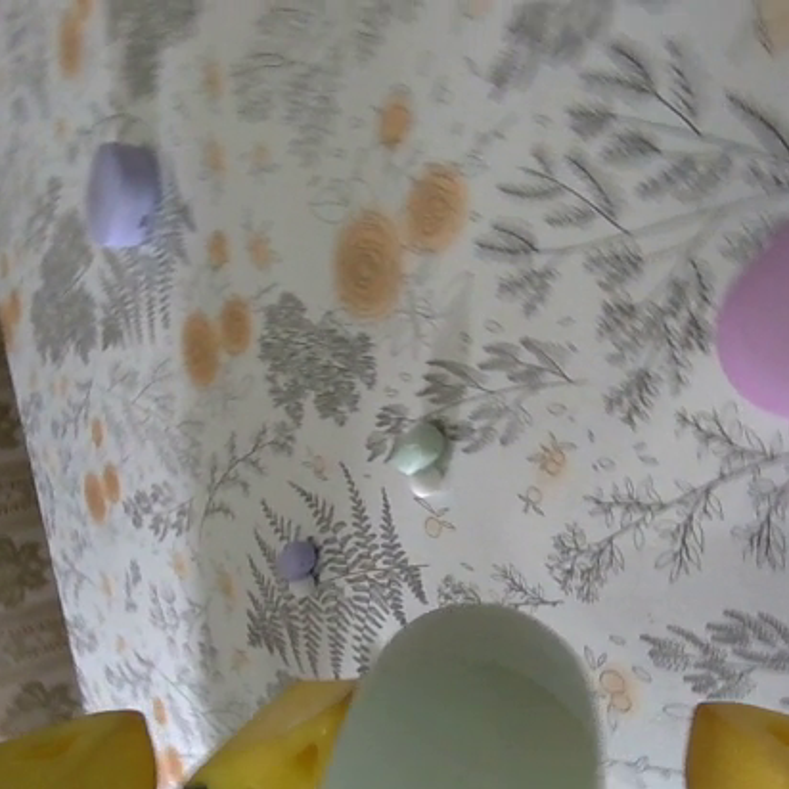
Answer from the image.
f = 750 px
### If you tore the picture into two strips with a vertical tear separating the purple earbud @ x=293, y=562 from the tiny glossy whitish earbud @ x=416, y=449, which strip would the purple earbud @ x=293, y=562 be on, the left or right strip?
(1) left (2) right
1

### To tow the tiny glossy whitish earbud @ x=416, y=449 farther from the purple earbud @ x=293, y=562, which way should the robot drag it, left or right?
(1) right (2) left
1

